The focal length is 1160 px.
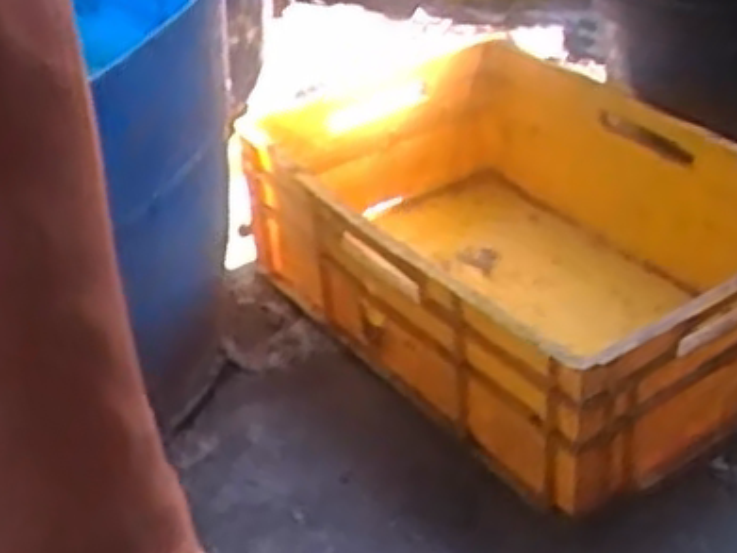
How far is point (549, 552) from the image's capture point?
3.403 ft

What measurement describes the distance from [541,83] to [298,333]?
42.4 cm

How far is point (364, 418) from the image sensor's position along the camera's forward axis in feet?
4.059

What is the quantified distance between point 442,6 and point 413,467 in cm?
114.9

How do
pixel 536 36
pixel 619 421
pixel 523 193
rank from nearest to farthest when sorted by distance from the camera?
pixel 619 421, pixel 523 193, pixel 536 36

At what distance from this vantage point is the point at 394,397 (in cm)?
126.4

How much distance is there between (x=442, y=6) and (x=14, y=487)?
1.856 meters

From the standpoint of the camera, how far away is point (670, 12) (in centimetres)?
128.2

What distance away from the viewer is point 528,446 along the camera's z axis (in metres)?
1.103

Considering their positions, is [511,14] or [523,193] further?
[511,14]

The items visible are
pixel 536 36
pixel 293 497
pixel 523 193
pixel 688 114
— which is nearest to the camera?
pixel 293 497

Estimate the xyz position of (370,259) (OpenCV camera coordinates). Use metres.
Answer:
(0.002, -0.017, 1.183)

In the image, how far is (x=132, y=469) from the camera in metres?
0.327

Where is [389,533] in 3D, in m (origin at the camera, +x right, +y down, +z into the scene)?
(0.020, 0.244, 1.098)

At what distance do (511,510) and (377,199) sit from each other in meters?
0.535

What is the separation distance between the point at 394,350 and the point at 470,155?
1.191ft

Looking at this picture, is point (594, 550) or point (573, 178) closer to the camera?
point (594, 550)

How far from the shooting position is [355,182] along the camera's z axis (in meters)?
1.489

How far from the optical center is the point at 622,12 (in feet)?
4.304

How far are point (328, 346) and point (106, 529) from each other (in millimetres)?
1030

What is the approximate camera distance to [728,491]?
105.8 cm

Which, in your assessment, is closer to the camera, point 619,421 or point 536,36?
point 619,421

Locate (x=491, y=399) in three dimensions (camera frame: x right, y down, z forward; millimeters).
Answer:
(119, 119, 1119)
